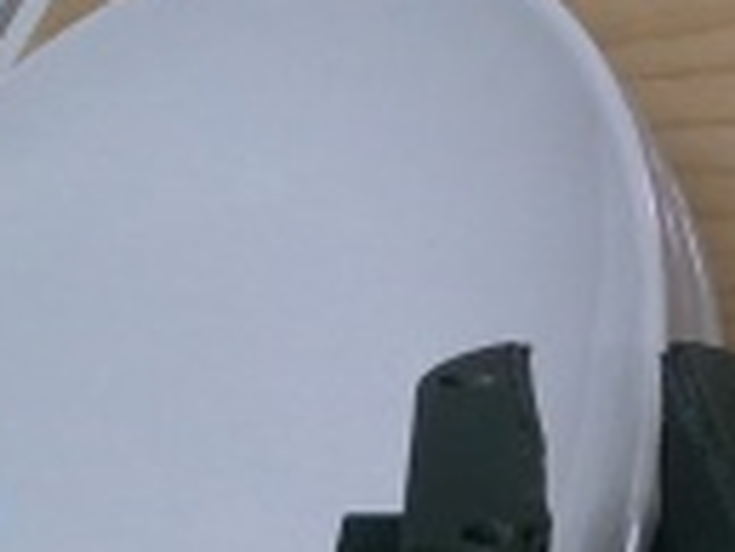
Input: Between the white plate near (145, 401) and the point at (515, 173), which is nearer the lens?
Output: The point at (515, 173).
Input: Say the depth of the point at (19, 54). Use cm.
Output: 32.8 cm.
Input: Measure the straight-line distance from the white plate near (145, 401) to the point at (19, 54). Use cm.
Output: 15.2 cm.
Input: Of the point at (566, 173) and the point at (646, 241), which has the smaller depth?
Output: The point at (646, 241).
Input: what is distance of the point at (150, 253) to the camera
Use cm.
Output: 21.6 cm.
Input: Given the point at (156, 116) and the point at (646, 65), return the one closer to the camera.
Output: The point at (646, 65).
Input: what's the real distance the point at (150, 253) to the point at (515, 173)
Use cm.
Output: 7.9 cm.
